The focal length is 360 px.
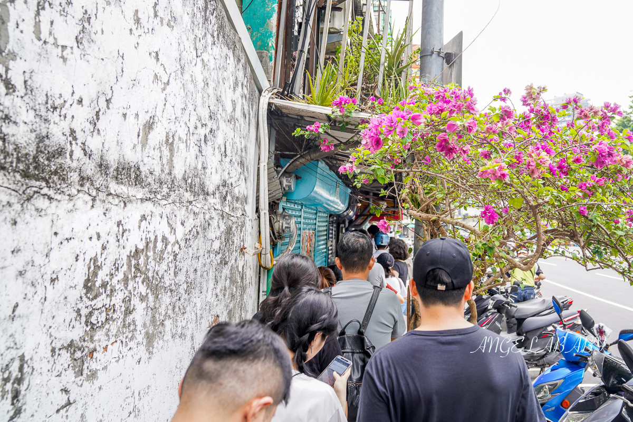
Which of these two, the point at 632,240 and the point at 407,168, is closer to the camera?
the point at 632,240

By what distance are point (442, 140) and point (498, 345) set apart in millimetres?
1334

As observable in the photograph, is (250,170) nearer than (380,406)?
No

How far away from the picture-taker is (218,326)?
3.53 ft

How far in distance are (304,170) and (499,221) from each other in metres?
2.85

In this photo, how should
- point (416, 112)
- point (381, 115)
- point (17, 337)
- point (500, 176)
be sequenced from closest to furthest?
1. point (17, 337)
2. point (500, 176)
3. point (416, 112)
4. point (381, 115)

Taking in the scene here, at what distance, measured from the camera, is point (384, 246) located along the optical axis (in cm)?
812

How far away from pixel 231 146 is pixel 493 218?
2.15 metres

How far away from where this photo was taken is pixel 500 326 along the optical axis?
552 cm

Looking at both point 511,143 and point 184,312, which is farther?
point 511,143

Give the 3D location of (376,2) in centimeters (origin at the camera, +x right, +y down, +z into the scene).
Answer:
(194, -671, 1151)

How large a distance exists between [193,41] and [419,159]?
1.99 meters

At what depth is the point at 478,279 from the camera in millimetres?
3586

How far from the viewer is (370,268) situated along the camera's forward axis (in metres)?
2.71

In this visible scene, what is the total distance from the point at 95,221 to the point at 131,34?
772 mm

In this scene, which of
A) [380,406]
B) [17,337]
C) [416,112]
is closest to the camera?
[17,337]

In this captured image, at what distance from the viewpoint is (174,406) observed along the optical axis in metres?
1.94

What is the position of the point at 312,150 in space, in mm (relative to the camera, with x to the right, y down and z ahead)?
(-57, -780, 4582)

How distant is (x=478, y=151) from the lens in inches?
111

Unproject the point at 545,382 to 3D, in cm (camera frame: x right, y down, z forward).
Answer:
(233, 175, 365)

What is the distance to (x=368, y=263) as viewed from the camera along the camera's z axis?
2582 millimetres

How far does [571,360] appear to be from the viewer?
11.8 feet

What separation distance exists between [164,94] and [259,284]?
279 cm
